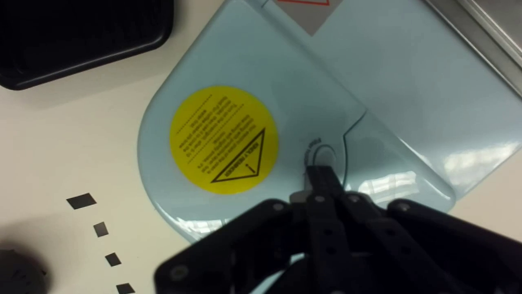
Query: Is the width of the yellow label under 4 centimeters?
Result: No.
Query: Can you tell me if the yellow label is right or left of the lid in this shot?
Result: Left.
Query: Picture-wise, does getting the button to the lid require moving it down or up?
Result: Up.
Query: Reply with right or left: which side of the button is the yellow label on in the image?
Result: Left.
